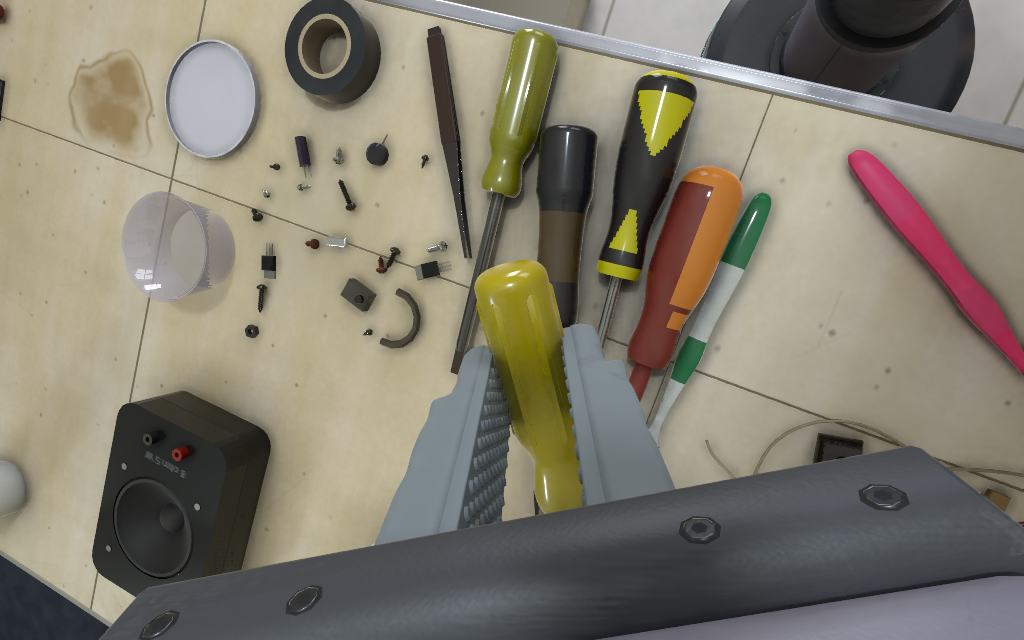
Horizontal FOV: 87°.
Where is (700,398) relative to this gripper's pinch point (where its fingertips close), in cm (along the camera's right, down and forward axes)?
(10.5, 3.1, 13.9)

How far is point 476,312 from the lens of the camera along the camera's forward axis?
1.183ft

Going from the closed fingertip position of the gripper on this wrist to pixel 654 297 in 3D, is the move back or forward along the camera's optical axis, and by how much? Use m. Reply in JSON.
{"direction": "forward", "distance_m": 0.113}

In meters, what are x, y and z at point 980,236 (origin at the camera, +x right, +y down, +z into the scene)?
(0.240, -0.043, 0.276)

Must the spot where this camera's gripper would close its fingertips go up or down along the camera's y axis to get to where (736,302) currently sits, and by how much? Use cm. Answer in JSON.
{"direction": "up", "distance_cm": 2.6}

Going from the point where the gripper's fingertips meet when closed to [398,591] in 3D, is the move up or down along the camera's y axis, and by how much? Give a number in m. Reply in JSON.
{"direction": "down", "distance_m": 0.017}

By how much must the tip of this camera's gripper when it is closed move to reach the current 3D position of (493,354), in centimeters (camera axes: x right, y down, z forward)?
(-1.4, -0.5, -1.4)

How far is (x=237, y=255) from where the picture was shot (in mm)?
414

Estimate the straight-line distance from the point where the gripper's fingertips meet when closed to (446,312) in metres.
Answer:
0.191

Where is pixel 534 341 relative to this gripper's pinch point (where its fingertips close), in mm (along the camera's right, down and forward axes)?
(-1, -10, -23)

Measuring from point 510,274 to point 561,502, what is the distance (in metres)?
0.079

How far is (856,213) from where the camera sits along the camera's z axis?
0.291 meters

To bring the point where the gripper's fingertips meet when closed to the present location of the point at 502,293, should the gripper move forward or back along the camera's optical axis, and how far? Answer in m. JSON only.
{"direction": "back", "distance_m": 0.028}

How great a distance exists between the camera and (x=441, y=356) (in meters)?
0.371

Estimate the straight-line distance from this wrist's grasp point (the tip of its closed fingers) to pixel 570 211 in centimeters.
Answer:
14.8

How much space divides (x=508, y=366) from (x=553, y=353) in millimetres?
14

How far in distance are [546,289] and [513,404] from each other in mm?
38

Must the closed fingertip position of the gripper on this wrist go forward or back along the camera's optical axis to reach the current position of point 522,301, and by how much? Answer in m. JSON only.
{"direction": "back", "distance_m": 0.027}

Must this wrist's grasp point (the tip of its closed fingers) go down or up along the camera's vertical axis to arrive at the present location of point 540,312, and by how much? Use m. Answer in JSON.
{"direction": "up", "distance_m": 0.019}

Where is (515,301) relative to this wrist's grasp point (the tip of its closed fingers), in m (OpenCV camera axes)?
(-0.007, -0.022, -0.027)
